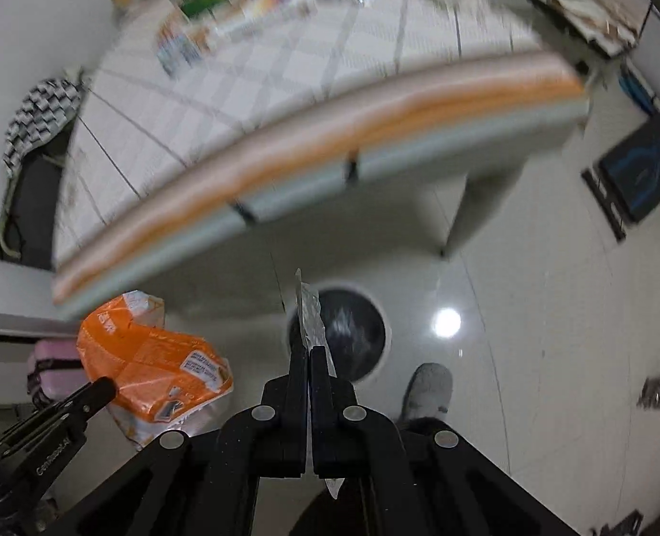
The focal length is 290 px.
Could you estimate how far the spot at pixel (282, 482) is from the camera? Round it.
0.82 m

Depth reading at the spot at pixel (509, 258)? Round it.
0.80 m

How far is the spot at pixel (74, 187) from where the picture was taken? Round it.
0.30 m

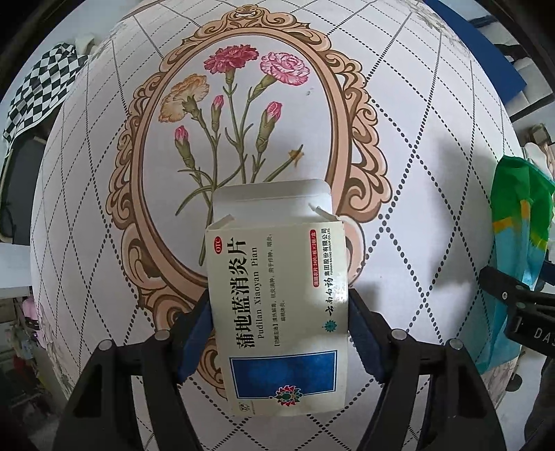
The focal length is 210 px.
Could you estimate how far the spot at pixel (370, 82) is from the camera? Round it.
0.21 m

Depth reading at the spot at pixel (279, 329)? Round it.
0.10 m

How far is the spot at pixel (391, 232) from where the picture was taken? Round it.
0.20 m

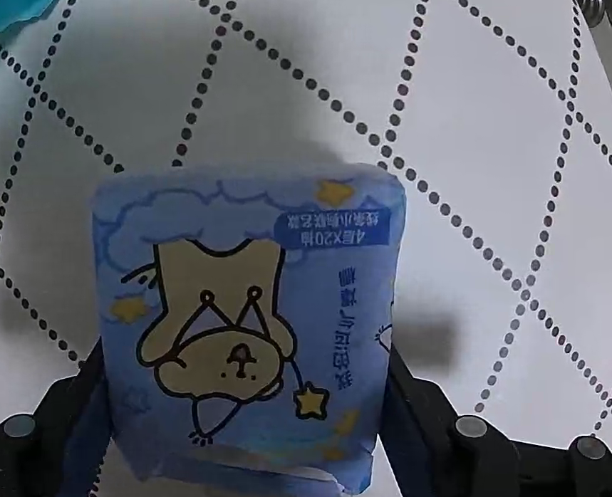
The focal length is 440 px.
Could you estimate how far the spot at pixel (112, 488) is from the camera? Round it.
0.13 m

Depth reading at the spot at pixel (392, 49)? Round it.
0.11 m

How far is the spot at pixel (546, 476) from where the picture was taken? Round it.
0.07 m

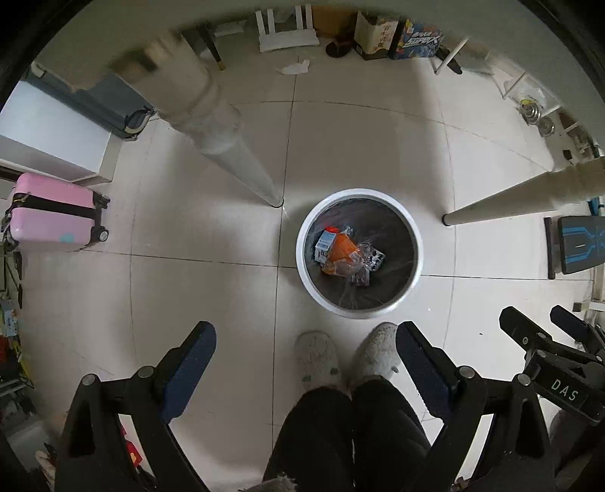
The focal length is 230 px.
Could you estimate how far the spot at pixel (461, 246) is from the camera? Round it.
0.66 m

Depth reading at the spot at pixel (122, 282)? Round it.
0.71 m

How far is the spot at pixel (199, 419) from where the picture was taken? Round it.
0.70 m

